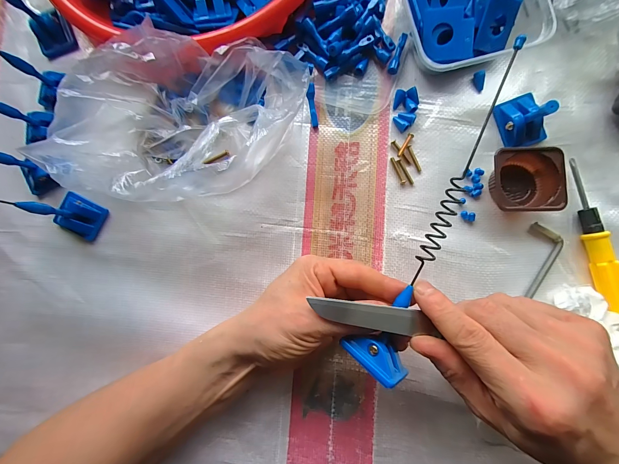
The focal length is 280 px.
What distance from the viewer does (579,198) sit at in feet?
0.812

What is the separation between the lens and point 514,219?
0.844 ft

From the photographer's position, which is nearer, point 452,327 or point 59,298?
point 452,327

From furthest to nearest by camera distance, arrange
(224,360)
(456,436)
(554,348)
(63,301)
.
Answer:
(63,301) → (456,436) → (224,360) → (554,348)

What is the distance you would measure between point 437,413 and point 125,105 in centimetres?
36.8

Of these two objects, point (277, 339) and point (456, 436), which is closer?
point (277, 339)

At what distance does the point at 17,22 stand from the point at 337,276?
1.436ft

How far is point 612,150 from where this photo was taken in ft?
0.829

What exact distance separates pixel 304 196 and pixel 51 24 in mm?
309

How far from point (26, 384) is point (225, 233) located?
0.250 m

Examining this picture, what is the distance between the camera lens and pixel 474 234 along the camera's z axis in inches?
10.14

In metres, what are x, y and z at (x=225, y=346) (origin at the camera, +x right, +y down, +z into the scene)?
(-0.061, 0.084, 0.208)

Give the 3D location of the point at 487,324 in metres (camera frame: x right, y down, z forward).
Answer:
(0.103, 0.053, 0.164)

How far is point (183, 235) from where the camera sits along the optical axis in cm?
27.4

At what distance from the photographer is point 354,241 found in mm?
263

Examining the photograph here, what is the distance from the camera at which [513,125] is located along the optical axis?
24.9 centimetres

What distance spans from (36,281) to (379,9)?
419 millimetres

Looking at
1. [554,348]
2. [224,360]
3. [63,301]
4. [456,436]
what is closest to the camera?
[554,348]

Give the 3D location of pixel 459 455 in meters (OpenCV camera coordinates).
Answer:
(0.128, 0.190, 0.243)

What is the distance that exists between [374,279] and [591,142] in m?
0.241

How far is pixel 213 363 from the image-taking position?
0.211m

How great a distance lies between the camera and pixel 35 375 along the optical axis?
0.282m

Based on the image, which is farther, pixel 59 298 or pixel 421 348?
pixel 59 298
